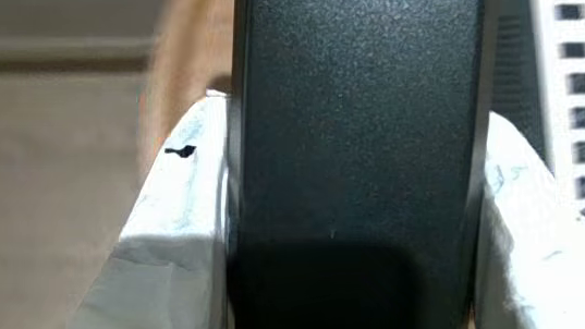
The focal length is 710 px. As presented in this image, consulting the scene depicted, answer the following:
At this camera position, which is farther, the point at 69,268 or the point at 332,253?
the point at 69,268

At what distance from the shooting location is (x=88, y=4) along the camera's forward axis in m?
0.781

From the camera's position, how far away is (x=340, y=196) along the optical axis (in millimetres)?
100

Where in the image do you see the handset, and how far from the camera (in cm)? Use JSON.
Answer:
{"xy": [363, 25], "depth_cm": 9.6}

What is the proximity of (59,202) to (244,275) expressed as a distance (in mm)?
840

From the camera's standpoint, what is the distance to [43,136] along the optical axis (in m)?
0.913

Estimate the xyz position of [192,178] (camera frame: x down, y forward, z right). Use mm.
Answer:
(2, 105, -15)

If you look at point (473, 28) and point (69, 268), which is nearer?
point (473, 28)

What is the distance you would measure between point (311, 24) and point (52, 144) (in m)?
0.874

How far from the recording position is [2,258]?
2.816 feet

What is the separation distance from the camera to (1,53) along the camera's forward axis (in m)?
0.866

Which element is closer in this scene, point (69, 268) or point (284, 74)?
point (284, 74)

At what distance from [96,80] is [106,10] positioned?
0.174m

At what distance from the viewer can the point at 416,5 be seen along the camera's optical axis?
95mm

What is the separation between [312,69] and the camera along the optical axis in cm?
9.7

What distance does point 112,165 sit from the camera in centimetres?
91.7

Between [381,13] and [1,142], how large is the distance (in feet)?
2.935

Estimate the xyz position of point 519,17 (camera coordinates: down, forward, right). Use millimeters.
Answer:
(-63, 305, 97)
